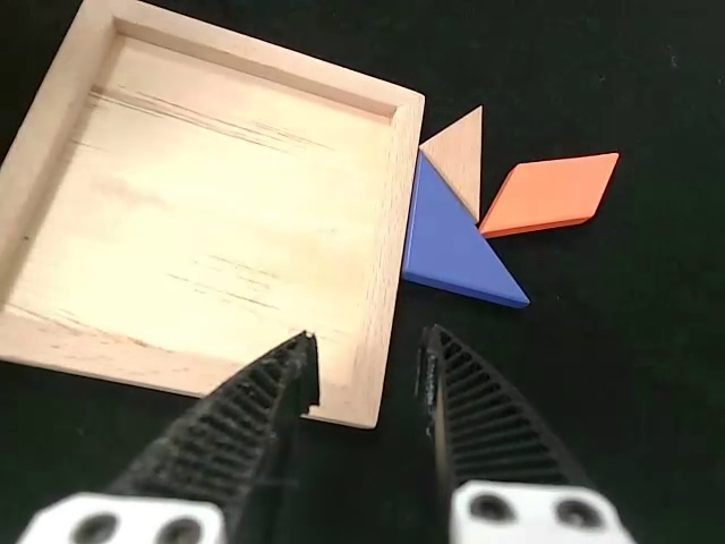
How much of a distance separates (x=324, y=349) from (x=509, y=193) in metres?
0.09

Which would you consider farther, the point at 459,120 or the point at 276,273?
the point at 459,120

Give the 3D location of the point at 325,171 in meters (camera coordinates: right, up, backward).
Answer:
(-0.016, 0.035, -0.179)

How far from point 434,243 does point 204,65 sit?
9.8 centimetres

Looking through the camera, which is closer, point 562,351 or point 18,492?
point 18,492

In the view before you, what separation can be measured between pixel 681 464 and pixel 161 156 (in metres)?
0.20

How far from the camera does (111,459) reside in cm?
13.8

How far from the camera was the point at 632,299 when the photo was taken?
0.634ft

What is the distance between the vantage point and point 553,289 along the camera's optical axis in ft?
0.60

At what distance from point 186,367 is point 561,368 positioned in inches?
4.80

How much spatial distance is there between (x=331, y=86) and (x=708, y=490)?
0.20 metres

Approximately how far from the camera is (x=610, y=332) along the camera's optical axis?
0.18 metres

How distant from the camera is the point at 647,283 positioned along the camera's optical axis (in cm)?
19.7

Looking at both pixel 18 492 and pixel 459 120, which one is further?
pixel 459 120

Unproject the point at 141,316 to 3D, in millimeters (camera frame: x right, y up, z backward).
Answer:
(-67, -13, -149)

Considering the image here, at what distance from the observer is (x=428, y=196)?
7.18 inches

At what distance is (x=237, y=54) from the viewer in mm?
176

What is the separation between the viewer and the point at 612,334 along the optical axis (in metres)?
0.18

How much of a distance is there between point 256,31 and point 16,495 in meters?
0.16

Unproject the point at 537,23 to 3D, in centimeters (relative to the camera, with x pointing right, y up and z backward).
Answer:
(7.1, 10.8, -22.1)

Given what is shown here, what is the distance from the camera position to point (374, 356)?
16.2 centimetres
